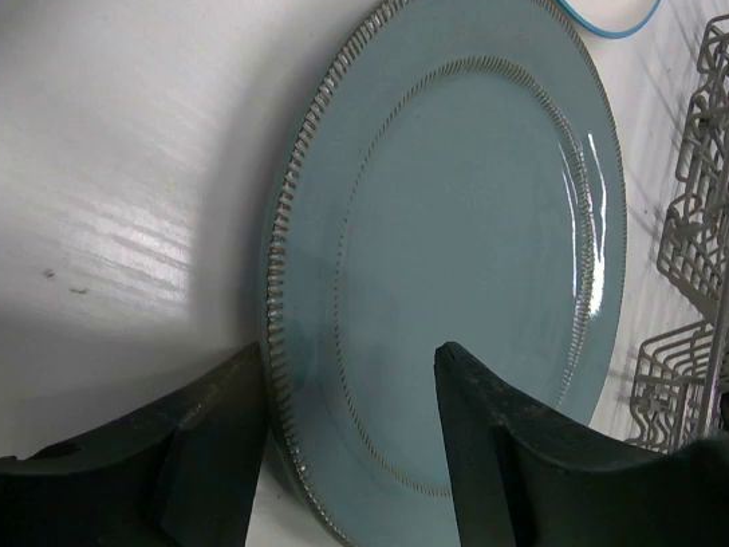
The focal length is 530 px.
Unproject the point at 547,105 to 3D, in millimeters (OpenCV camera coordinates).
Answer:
(78, -72, 226)

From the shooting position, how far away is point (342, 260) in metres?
0.155

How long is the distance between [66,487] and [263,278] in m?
0.079

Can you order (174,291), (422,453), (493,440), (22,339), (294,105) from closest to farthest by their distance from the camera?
(493,440) < (22,339) < (174,291) < (294,105) < (422,453)

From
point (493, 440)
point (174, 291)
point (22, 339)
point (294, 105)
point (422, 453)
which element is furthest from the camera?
point (422, 453)

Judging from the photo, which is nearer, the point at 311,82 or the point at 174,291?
the point at 174,291

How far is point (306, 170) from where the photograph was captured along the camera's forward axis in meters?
0.135

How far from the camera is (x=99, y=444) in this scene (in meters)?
0.080

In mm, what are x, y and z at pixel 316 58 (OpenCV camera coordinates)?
(-14, -63, 156)

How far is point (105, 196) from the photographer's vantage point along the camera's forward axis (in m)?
0.119

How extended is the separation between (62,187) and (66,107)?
0.017 m

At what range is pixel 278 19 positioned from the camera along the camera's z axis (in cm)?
14.6

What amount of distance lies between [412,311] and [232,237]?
7.0 centimetres

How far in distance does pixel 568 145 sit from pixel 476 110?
69mm

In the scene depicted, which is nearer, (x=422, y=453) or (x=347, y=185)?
(x=347, y=185)

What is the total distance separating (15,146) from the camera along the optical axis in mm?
107

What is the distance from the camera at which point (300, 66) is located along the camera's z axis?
15.2 cm

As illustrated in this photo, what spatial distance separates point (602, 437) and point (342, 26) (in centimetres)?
13.6

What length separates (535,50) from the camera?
21.0 cm

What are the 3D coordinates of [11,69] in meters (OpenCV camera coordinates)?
(-0.070, -0.040, 0.106)

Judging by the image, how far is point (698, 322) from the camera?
446 millimetres

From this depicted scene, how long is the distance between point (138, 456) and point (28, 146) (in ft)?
0.239

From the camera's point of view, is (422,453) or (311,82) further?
(422,453)
